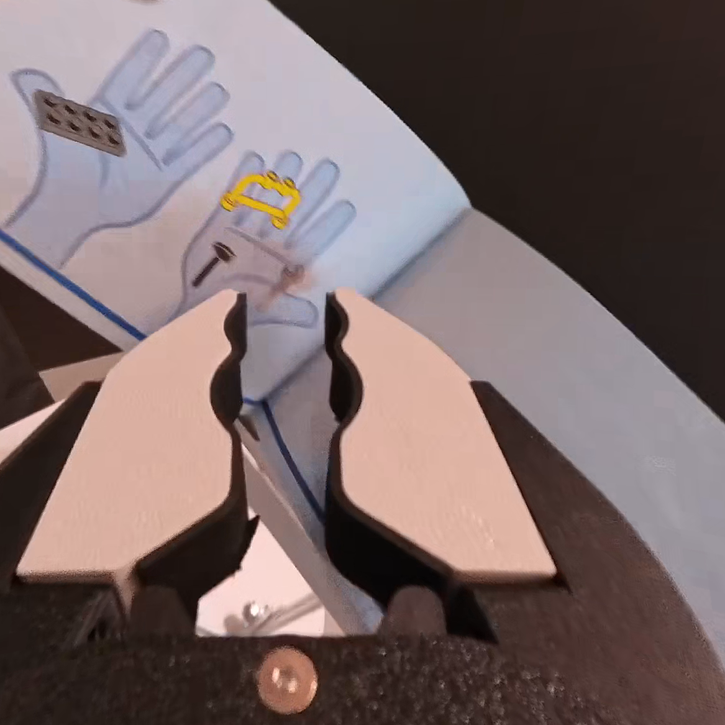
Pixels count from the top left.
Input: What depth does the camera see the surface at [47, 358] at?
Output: 32.7 centimeters
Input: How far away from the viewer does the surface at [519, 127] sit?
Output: 16.3 centimeters
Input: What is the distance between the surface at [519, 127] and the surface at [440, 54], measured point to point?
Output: 3.8 centimeters
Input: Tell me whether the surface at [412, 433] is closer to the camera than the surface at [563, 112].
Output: yes
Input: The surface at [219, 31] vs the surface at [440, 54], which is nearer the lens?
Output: the surface at [219, 31]
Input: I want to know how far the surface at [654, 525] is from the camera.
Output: 15.3 centimeters
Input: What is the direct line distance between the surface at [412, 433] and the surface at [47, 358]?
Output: 33.6 centimeters
